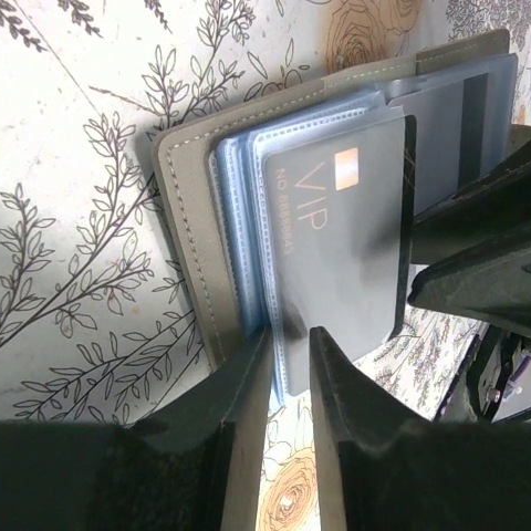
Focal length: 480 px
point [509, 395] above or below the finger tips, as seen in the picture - Below
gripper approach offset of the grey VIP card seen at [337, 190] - 1.0 in
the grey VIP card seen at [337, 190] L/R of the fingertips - Right
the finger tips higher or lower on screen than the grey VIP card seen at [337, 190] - Lower
